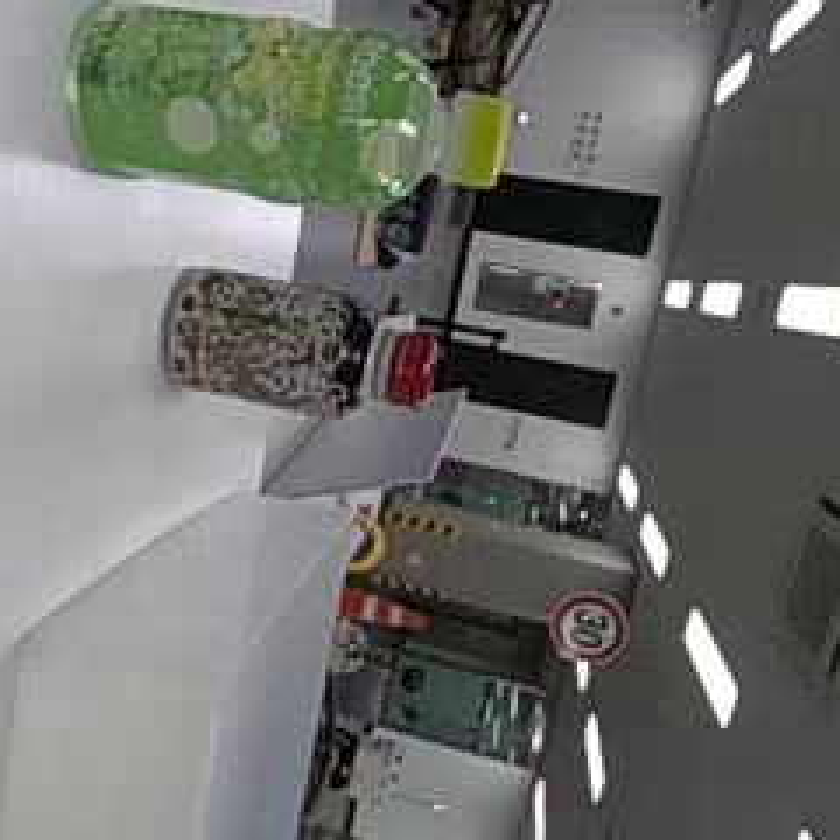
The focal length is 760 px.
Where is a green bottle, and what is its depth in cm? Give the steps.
Pixel: (278, 110)
Opposite edges: (71, 75), (502, 147)
Span in the image = √((502 − 71)² + (147 − 75)²) = 437 px
True span ≈ 15.5 cm
Depth = focal length × true span / span in the image = 760 × 15.5 / 437 = 27.0 cm
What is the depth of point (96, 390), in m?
0.33
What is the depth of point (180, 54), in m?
0.26
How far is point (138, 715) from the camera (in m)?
0.30
